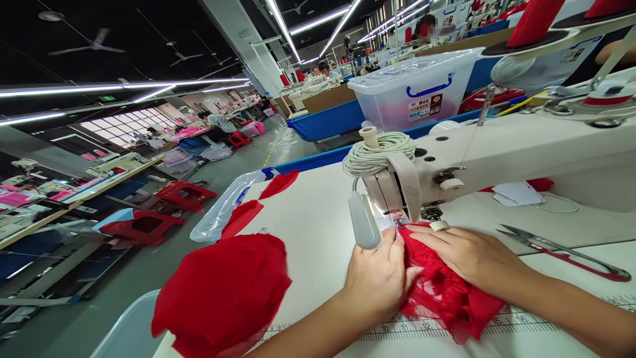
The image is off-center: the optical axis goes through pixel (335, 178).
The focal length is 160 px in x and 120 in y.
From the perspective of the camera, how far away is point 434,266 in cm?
21.6

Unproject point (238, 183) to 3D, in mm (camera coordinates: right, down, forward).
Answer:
(-613, 46, 999)

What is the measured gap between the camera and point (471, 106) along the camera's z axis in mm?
1497

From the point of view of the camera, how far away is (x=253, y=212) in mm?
485

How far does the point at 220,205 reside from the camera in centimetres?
81.7

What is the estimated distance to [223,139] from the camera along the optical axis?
5.012m

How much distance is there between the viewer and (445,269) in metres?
0.210

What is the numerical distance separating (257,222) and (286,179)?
216 mm

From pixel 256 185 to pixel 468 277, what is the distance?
64.4cm

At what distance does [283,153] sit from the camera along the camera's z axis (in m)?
3.335

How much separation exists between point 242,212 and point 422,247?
1.636 ft

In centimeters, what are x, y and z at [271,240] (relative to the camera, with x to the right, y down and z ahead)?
(-14.0, 18.3, 34.7)

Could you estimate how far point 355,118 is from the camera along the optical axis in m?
1.727

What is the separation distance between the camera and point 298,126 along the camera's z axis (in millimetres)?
1544

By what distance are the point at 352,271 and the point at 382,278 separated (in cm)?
4.3

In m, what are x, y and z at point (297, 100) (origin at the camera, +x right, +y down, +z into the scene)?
(-0.421, -1.131, 1.744)

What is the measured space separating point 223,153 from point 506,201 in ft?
19.222
